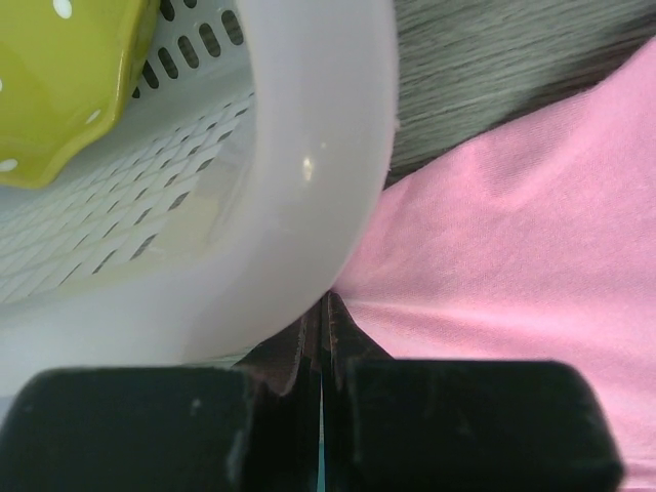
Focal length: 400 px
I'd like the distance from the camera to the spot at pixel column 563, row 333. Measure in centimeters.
About 15.8 centimeters from the camera.
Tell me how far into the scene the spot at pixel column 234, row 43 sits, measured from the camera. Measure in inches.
Roughly 5.2 inches from the viewpoint.
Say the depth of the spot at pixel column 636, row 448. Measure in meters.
0.175 meters from the camera.
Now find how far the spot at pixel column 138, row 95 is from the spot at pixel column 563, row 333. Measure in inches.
Looks like 7.4 inches.
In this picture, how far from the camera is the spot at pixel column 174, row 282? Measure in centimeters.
Looks like 6.6 centimeters.
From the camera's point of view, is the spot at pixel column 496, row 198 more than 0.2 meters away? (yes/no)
no
